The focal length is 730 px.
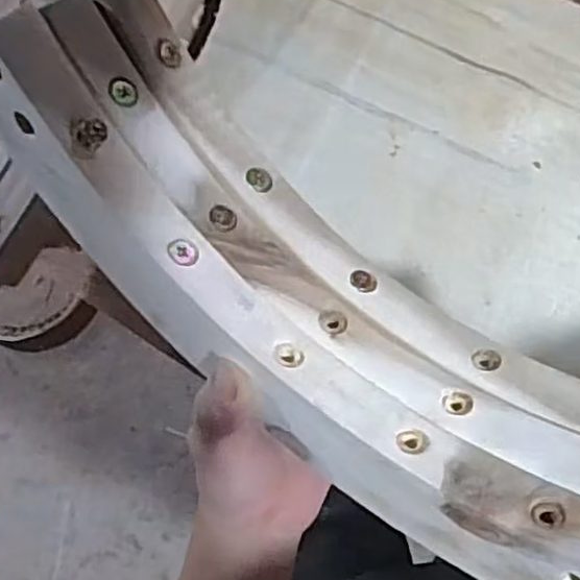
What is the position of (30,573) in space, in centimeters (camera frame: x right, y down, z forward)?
(-49.2, 54.5, 142.4)

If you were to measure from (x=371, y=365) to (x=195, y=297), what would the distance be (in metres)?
0.062

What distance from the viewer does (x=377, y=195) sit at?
1.355 ft

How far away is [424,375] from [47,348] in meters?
1.271

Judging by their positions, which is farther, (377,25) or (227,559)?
(377,25)

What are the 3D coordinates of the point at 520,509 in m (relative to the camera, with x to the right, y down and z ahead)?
(0.066, 0.063, 0.202)

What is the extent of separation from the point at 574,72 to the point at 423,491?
288mm

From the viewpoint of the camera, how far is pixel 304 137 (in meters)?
0.420

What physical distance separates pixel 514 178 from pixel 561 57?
0.240 ft

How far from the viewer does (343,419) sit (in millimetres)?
229

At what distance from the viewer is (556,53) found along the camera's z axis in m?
0.409

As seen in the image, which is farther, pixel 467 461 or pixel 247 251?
pixel 247 251

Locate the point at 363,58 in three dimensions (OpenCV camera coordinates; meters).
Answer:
(0.044, -0.131, 0.427)

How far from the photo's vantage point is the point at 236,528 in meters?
0.306

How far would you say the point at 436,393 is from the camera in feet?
0.776

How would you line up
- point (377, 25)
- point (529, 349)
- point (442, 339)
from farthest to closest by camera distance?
point (377, 25)
point (529, 349)
point (442, 339)

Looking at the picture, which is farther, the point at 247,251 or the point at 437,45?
the point at 437,45

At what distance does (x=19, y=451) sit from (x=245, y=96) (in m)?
1.208

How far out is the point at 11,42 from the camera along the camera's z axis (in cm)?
23.0

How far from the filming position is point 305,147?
0.418 meters

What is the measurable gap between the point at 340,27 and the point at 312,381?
265mm

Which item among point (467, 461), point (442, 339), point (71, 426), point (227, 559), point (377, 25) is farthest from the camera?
point (71, 426)

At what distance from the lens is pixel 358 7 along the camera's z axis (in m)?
0.432
